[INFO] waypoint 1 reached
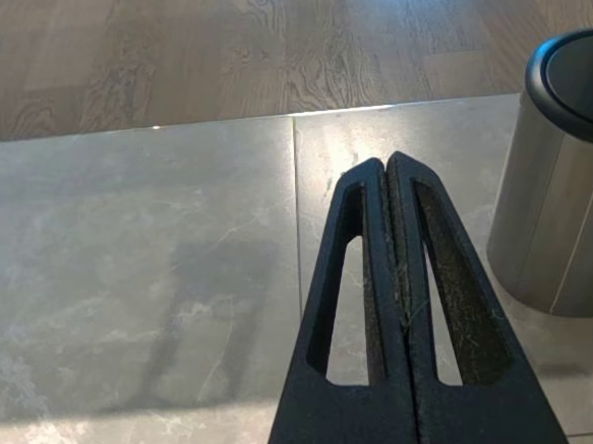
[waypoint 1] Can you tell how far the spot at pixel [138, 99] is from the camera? Relative to the camera, the spot at pixel [138, 99] sits at a depth of 1.200 m.
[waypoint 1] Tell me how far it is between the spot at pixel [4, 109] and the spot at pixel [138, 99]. The actual distance between the spot at pixel [4, 109] and the spot at pixel [138, 99] is close to 0.250 m.
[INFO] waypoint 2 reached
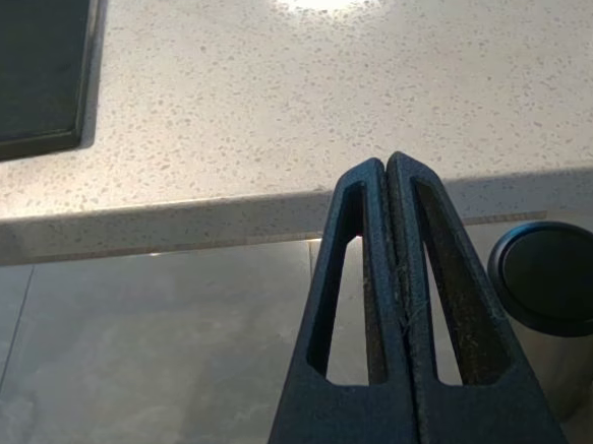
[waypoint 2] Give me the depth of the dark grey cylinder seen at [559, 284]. The depth of the dark grey cylinder seen at [559, 284] is 0.922 m.
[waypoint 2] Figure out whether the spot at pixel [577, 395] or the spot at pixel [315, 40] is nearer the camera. Comparing the spot at pixel [315, 40] and the spot at pixel [577, 395], the smaller distance from the camera belongs to the spot at pixel [315, 40].
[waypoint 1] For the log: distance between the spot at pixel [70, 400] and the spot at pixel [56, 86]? The distance separating the spot at pixel [70, 400] and the spot at pixel [56, 86] is roughly 0.654 m.
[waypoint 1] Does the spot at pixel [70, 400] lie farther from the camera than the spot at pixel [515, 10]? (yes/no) no
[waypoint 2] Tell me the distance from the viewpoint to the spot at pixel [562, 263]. Seen from the camera, the spot at pixel [562, 263] lies at a depth of 0.944 m.
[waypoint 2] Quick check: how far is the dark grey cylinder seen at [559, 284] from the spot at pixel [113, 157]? The estimated distance from the spot at pixel [113, 157] to the dark grey cylinder seen at [559, 284] is 0.721 m.
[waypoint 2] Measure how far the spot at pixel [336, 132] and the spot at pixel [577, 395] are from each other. The direct distance between the spot at pixel [336, 132] and the spot at pixel [577, 395] works out to 0.828 m.
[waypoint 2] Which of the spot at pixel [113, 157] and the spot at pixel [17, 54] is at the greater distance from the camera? Between the spot at pixel [113, 157] and the spot at pixel [17, 54], the more distant from the lens is the spot at pixel [17, 54].
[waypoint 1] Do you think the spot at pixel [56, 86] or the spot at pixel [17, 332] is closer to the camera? When the spot at pixel [56, 86] and the spot at pixel [17, 332] are compared by distance to the camera, the closer is the spot at pixel [17, 332].
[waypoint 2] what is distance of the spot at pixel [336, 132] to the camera Seen from the camera, the spot at pixel [336, 132] lies at a depth of 0.412 m.
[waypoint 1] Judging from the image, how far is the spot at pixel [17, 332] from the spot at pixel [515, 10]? Going straight from the spot at pixel [17, 332] to the spot at pixel [515, 10] covers 1.055 m.
